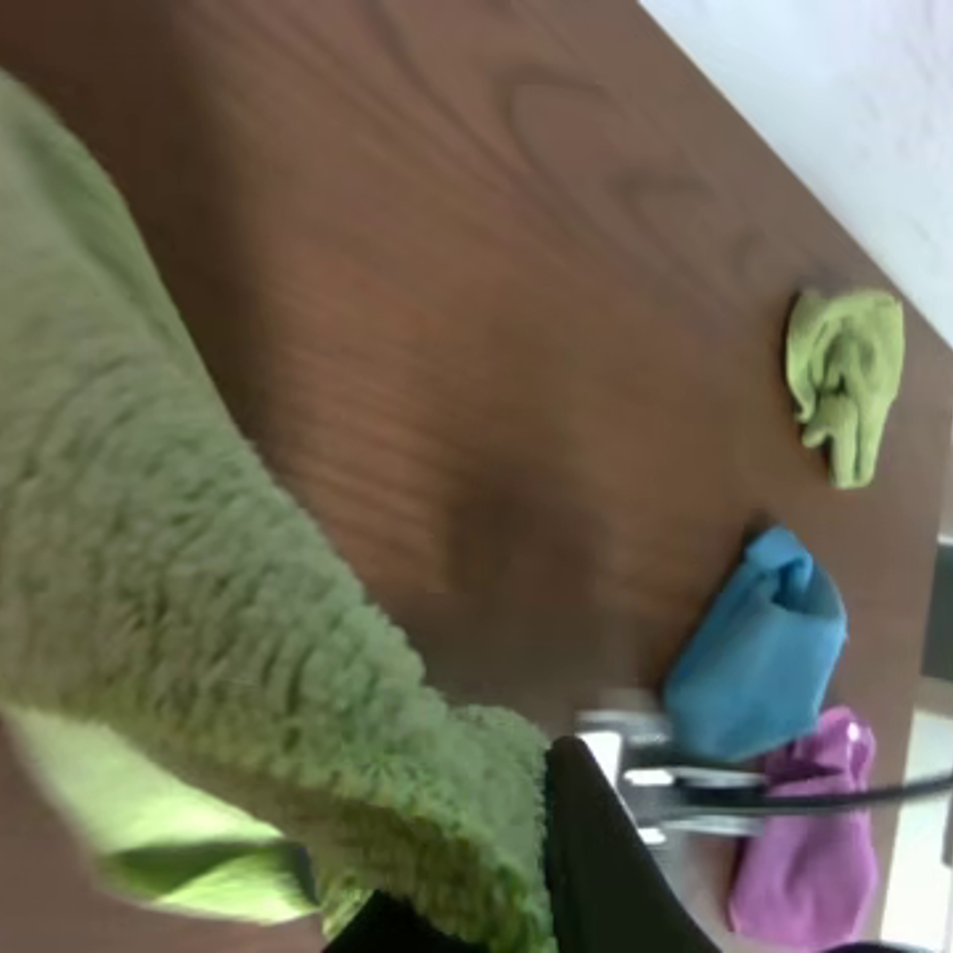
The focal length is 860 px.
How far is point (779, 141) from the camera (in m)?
0.63
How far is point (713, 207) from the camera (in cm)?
56.9
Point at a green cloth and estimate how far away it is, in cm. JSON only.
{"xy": [843, 329], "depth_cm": 65.8}
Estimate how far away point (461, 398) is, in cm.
41.3
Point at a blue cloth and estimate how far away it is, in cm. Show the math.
Location: (750, 679)
Opposite edges: (702, 620), (825, 693)
Size in pixels = √((825 - 702)² + (693 - 620)²) = 143 px
Physical size ≈ 9.0 cm
Distance = focal length · physical size / size in pixels = 860 · 9.0 / 143 = 54.1 cm
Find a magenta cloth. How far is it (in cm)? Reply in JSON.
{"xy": [808, 874], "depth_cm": 64.8}
